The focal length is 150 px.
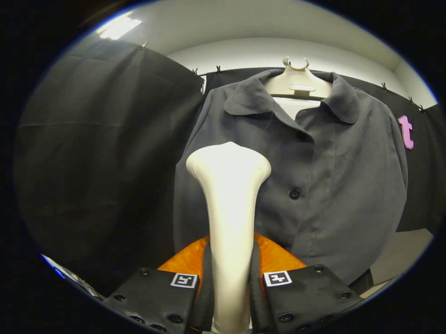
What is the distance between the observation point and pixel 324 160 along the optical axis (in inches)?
7.51

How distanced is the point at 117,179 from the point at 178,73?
944 millimetres

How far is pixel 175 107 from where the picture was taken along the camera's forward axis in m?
0.939

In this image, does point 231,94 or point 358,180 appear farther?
point 231,94

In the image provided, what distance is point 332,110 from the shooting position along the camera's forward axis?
0.588 ft

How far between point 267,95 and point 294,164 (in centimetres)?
14.5

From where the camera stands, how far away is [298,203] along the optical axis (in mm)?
200

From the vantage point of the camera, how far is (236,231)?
110mm

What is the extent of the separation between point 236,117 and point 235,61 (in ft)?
4.579

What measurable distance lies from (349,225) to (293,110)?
0.788 ft

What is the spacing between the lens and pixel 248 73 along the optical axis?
3.326 feet

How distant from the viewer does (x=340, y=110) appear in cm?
17.0

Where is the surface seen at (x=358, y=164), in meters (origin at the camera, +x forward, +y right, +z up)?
(0.169, 0.212, 0.007)

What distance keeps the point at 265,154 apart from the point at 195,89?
1.178m

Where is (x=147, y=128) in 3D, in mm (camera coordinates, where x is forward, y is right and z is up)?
(750, -419, 252)

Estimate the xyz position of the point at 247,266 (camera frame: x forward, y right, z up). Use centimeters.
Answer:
(9.2, 1.8, -8.8)

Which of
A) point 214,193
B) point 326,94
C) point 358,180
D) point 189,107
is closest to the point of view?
point 214,193

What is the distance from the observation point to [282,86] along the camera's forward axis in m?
0.254

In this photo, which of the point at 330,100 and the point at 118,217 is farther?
the point at 118,217

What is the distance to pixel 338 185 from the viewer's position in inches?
7.06

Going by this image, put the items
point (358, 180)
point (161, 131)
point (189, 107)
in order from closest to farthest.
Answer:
point (358, 180) < point (161, 131) < point (189, 107)

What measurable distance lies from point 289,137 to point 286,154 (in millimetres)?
31

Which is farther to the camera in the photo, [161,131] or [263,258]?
[161,131]
